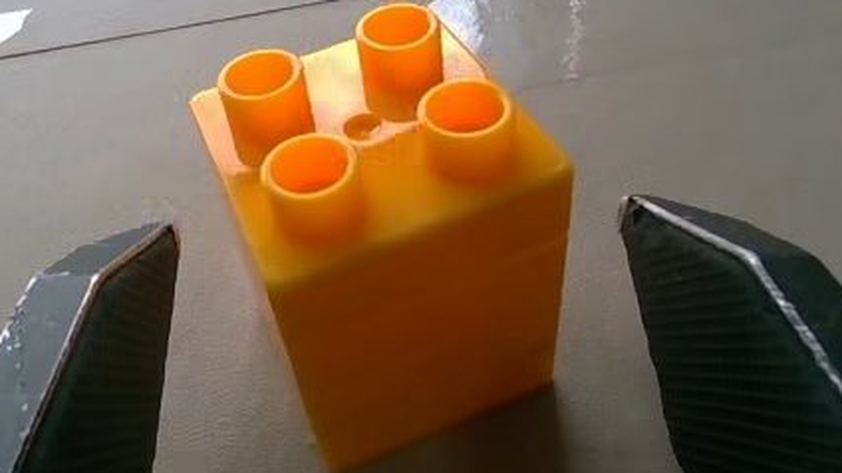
**Measure the yellow cube near (400, 197) for me, longest side. (Unit: mm) Tell me briefly.**
I'd guess 52 millimetres.

**Width of the yellow cube near (400, 197) please. (Unit: mm) Tell me briefly.**
It measures about 34 millimetres.

